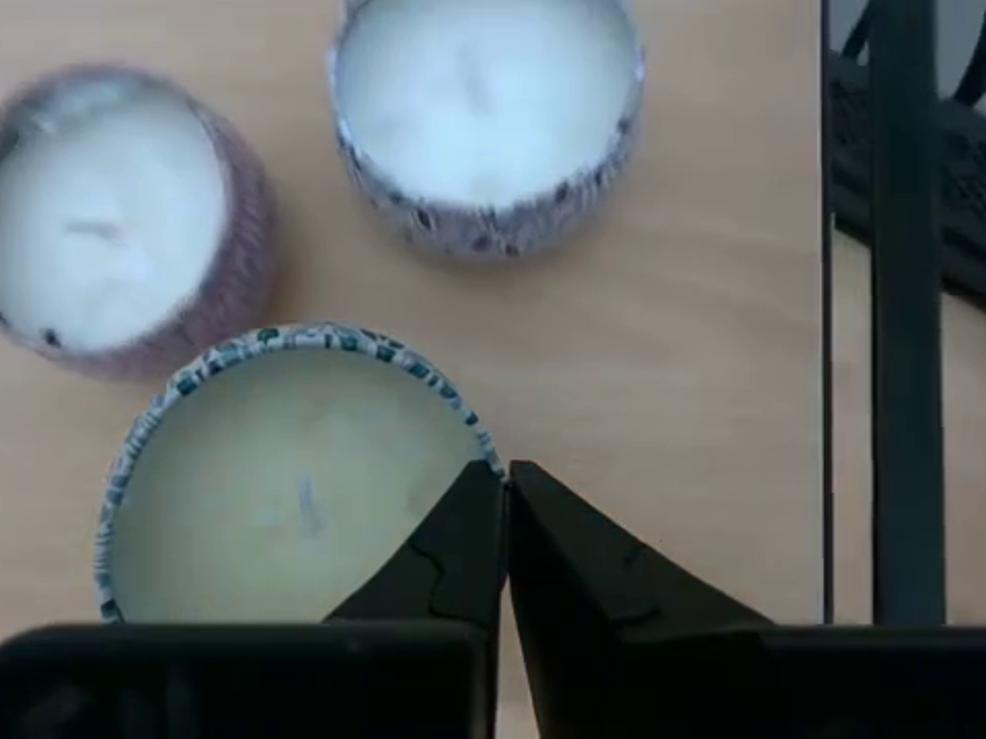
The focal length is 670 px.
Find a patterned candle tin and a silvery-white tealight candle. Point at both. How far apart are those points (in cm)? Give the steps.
Patterned candle tin: at (216, 315), depth ≈ 12.9 cm
Silvery-white tealight candle: at (485, 89), depth ≈ 12.4 cm
Offset across the image ≈ 6.7 cm
Depth offset = 12.9 − 12.4 = 0.5 cm
Total distance = √(offset across the image² + depth offset²) = √(6.7² + 0.5²) = 6.7 cm
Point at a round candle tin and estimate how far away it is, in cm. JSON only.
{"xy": [331, 339], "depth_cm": 10.9}
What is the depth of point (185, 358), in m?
0.133
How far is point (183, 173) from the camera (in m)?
0.130
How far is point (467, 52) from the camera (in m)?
0.125
